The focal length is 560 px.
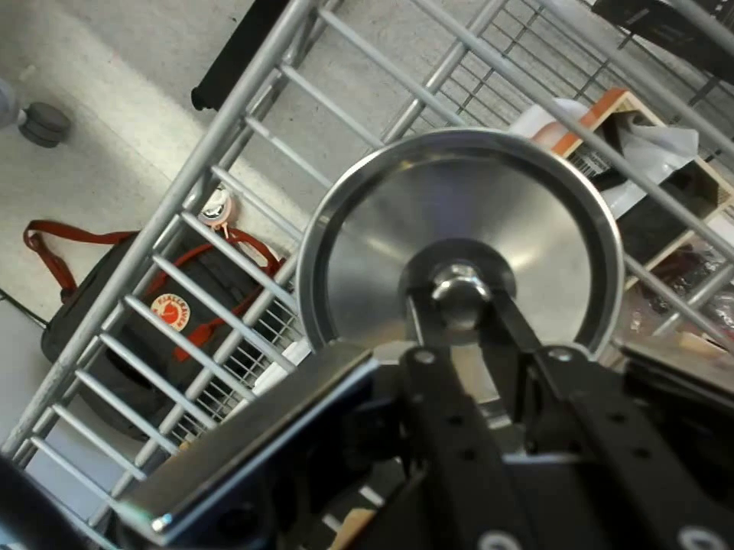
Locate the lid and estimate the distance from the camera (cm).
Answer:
(459,199), 18.3 cm

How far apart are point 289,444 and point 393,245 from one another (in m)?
0.096

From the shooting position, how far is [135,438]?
94.2 cm

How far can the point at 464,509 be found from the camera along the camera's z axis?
77 millimetres

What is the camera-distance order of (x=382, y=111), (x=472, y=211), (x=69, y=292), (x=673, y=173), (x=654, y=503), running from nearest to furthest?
(x=654, y=503), (x=472, y=211), (x=673, y=173), (x=382, y=111), (x=69, y=292)

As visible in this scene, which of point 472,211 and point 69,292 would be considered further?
point 69,292

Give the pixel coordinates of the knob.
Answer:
(459, 286)

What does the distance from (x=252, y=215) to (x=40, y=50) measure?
17.29 inches

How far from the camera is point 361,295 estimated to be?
190 mm

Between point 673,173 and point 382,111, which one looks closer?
point 673,173

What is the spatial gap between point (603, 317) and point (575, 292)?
1.4 cm

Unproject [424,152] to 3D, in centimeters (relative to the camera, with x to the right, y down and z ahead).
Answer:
(1.9, -3.9, 18.0)

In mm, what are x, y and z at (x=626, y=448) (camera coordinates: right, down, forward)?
(41, 28, 89)

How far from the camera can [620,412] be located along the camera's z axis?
0.098m

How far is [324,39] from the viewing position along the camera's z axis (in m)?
0.839

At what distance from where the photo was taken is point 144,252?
197mm

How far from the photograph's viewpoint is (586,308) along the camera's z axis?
0.191 m

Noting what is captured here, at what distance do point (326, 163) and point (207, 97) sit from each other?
20.1 cm

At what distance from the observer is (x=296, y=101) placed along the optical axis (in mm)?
873

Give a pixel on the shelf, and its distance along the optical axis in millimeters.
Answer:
(131, 266), 198 millimeters
